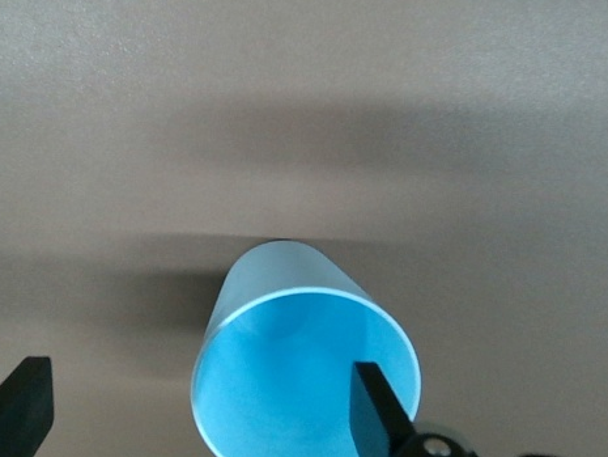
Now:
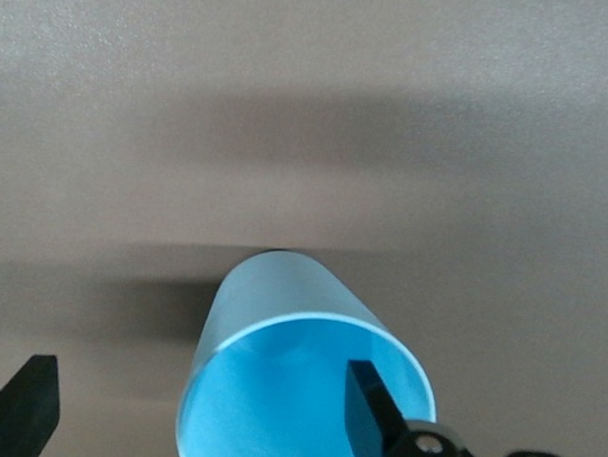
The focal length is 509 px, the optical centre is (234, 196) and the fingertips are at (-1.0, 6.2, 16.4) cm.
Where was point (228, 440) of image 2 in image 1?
[237, 410]
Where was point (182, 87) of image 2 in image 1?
[194, 90]
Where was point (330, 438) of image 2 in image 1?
[328, 408]
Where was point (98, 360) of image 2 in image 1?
[115, 341]
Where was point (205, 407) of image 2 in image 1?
[216, 377]
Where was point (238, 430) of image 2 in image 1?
[247, 401]
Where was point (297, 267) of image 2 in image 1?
[299, 256]
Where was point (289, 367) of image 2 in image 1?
[292, 347]
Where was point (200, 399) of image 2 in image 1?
[212, 370]
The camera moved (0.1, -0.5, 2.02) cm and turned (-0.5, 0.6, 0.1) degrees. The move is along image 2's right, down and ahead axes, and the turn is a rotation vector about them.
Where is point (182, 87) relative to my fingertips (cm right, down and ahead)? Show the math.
Same point in image 1: (194, 90)
Lens distortion: small
With the camera's turn undone = (194, 90) rotated by (0.5, -0.6, -0.1) degrees = (188, 85)
Shift in x = 188 - 182 = 6 px, too small to triangulate
Depth by eye ~ 20.4 cm
Right of the camera = (x - centre x) * depth / focal length = (182 - 234) * 20.4 / 509 = -2.1 cm
Down from the camera = (y - centre y) * depth / focal length = (87 - 196) * 20.4 / 509 = -4.4 cm
From the fingertips = (right, down, depth) - fingertips = (-2.1, -4.4, 20.4) - (-1.0, 6.2, 16.4) = (-1.1, -10.6, 4.0) cm
Between the fingers? no
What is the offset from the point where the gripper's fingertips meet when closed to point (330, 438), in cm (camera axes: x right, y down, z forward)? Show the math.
Same point in image 1: (328, 408)
Lens distortion: small
With the camera's turn undone = (328, 408) rotated by (0.5, -0.6, -0.1) degrees = (323, 402)
Shift in y = 402 - 438 = -36 px
Pixels from centre = 402 - 196 = 206 px
Depth = (focal length * move down - pixels from centre * move ahead) / shift = (509 * (-0.5) - 206 * 2.02) / (-36) = (-254.5 - 416.12) / (-36) = -670.62 / (-36) = 18.6 cm
Right of the camera = (x - centre x) * depth / focal length = (330 - 234) * 18.6 / 509 = 3.5 cm
Down from the camera = (y - centre y) * depth / focal length = (438 - 196) * 18.6 / 509 = 8.8 cm
From the fingertips = (right, down, depth) - fingertips = (3.5, 8.8, 18.6) - (-1.0, 6.2, 16.4) = (4.5, 2.6, 2.2) cm
Between the fingers? no
